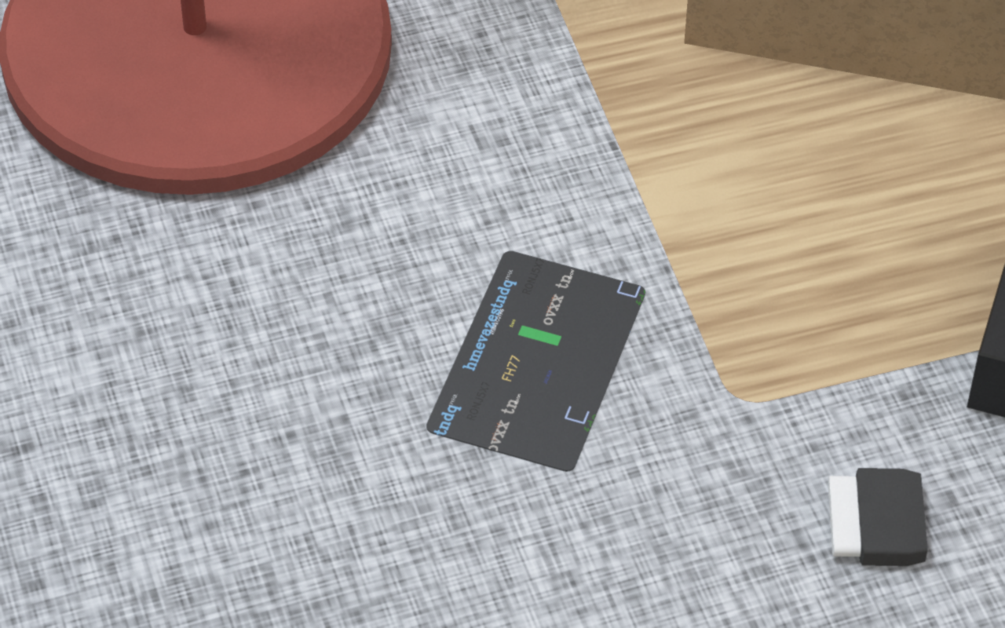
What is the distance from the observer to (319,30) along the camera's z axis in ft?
3.729

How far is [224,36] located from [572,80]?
13.3 centimetres

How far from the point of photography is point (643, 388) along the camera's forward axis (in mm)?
1050

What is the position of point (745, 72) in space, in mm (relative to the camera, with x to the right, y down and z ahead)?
(92, -92, 1143)

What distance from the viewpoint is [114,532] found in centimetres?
101.1

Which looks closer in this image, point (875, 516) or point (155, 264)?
point (875, 516)

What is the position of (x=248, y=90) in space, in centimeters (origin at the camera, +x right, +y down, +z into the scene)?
(-9.4, -8.3, 111.7)

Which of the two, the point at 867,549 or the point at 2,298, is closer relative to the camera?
the point at 867,549

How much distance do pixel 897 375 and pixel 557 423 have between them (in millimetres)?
122

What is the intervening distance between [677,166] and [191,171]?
179 mm

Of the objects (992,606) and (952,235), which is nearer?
(992,606)

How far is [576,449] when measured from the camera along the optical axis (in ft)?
3.387

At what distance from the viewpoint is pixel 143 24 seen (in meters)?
1.138

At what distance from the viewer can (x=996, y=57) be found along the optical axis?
3.673 feet

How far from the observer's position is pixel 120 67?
112.4 centimetres

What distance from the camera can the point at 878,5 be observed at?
43.81 inches

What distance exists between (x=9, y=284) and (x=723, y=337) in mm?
255
